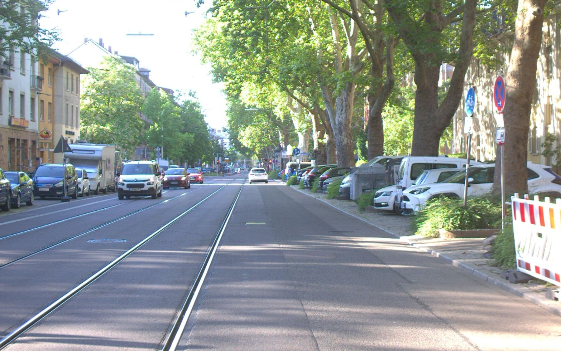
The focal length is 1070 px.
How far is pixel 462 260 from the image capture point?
57.2ft

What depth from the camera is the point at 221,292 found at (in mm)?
12740

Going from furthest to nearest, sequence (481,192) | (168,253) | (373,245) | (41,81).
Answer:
(41,81) > (481,192) > (373,245) > (168,253)

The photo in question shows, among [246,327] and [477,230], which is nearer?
[246,327]

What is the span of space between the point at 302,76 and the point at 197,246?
5463 cm

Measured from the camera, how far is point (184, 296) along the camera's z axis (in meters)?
12.4

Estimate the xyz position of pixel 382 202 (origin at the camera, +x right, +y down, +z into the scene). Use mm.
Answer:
(3164, 832, 33181)

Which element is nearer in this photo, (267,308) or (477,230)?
(267,308)

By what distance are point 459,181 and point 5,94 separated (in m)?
45.4

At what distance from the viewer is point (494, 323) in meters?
10.7

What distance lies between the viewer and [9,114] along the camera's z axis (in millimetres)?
67827

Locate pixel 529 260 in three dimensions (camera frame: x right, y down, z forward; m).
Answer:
(3.21, 1.10, 13.80)

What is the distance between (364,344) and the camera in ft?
30.3

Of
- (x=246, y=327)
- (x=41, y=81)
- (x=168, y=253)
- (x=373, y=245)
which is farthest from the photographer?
(x=41, y=81)

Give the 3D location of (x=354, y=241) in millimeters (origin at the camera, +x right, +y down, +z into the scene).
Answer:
(1526, 1359, 21986)

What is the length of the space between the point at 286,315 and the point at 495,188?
1600 centimetres

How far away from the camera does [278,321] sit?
10.5 m

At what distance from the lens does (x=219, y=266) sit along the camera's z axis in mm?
16061

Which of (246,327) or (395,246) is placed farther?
(395,246)

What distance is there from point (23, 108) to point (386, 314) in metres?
64.4

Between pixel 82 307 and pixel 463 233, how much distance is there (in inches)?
466

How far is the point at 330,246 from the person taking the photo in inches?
808

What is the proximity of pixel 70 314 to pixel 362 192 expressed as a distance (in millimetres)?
30061
